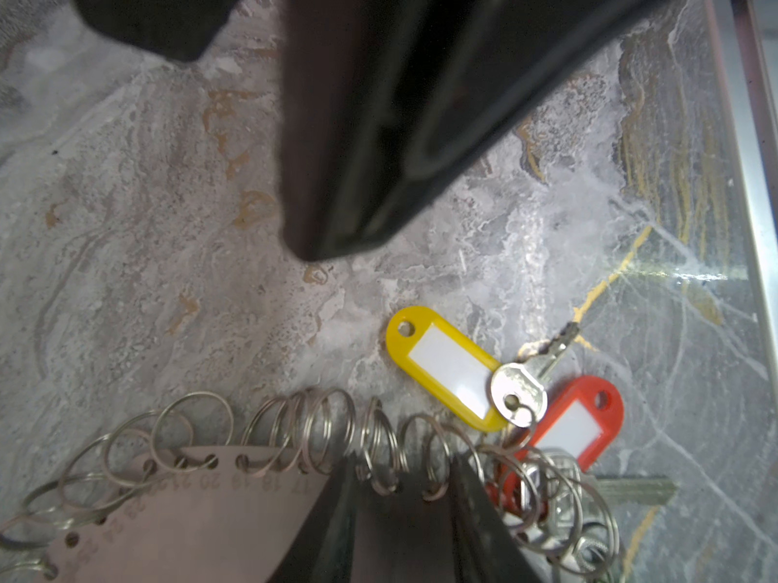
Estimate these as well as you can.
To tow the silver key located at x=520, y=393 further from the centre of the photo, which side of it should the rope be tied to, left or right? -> Right
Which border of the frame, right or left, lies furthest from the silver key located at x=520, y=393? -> Left
